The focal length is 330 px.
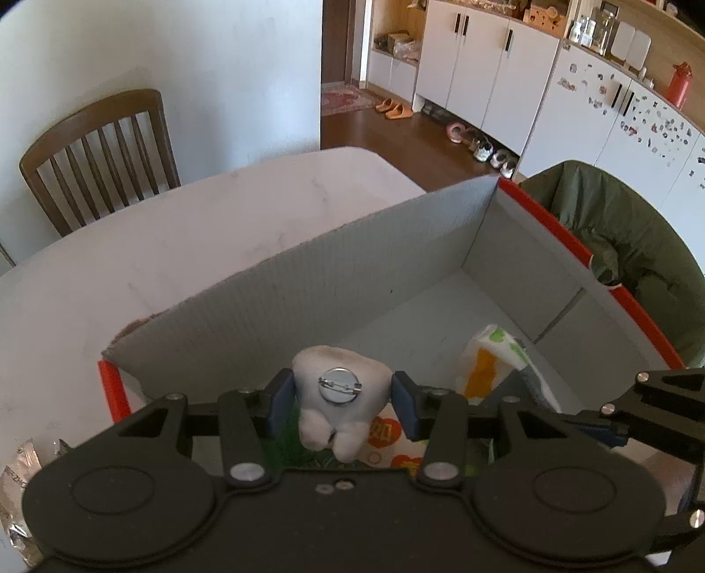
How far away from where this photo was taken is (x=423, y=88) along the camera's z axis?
197.1 cm

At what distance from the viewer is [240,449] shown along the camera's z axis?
0.069 metres

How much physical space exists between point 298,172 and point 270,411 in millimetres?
339

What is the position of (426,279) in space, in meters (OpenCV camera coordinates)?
(0.067, -0.018, 0.271)

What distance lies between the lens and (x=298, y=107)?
39.92 inches

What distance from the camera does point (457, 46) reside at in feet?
4.977

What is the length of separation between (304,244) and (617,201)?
58.5 cm

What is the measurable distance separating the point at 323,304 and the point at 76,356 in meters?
0.240

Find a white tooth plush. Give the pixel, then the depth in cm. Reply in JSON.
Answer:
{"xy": [337, 396], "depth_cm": 14.0}

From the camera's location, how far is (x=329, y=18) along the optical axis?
76.26 inches

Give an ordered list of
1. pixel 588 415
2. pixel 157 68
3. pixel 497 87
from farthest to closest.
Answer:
pixel 497 87 → pixel 157 68 → pixel 588 415

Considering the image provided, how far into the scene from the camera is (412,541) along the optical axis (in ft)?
0.132

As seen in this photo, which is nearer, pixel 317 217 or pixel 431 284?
pixel 431 284

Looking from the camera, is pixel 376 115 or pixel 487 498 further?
pixel 376 115

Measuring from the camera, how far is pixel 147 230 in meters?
0.313

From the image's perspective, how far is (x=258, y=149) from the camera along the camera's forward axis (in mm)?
1069

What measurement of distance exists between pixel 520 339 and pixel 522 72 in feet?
5.954

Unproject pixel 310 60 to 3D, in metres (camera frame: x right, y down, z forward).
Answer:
(-0.121, -0.806, 0.885)
